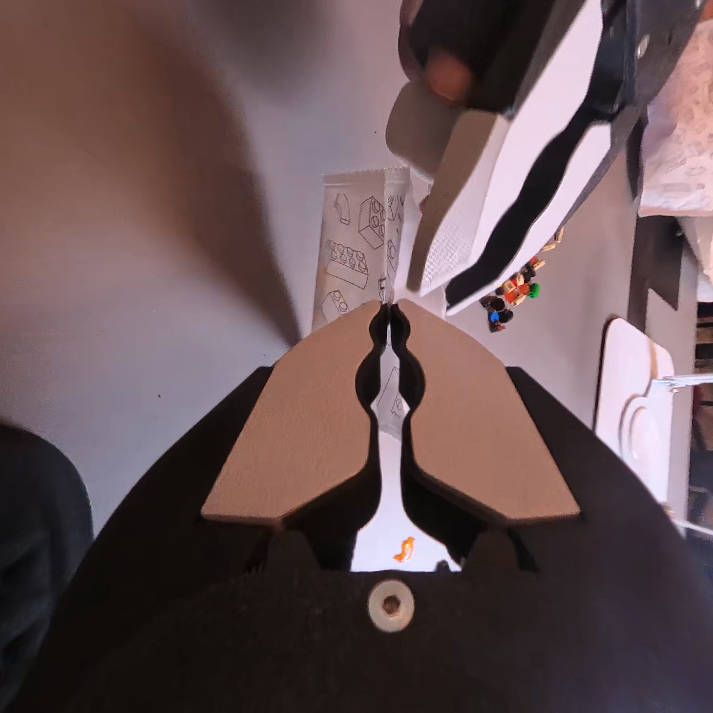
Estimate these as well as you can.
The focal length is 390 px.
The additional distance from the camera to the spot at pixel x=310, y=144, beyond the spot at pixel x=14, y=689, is 7cm.
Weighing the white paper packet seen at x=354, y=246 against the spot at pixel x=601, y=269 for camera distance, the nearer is the white paper packet seen at x=354, y=246.
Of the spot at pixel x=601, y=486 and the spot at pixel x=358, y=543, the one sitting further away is the spot at pixel x=358, y=543.
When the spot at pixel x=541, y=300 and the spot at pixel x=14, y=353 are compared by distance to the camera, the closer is the spot at pixel x=14, y=353.
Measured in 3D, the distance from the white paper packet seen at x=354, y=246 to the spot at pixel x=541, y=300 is 24cm.
